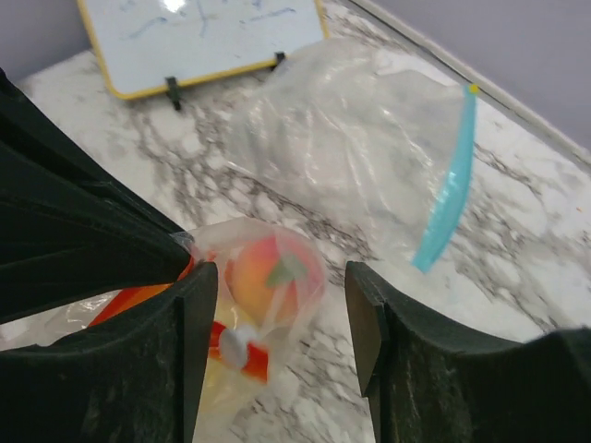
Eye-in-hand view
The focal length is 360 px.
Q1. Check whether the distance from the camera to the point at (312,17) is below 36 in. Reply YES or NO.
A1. YES

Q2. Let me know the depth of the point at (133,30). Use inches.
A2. 17.8

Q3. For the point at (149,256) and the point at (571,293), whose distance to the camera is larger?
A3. point at (571,293)

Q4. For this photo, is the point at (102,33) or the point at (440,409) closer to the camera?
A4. point at (440,409)

